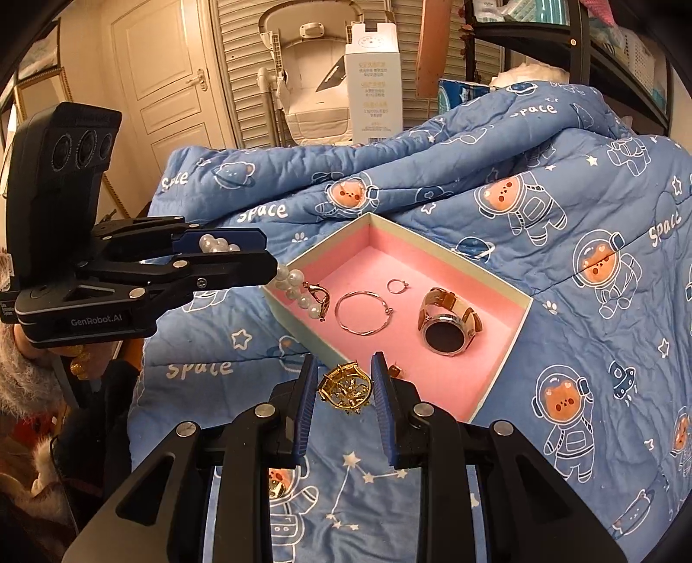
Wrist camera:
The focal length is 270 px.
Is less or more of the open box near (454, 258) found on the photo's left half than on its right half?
less
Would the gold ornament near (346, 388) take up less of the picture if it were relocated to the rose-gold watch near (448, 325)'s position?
yes
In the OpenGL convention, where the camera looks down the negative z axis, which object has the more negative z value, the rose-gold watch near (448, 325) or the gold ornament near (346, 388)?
the rose-gold watch
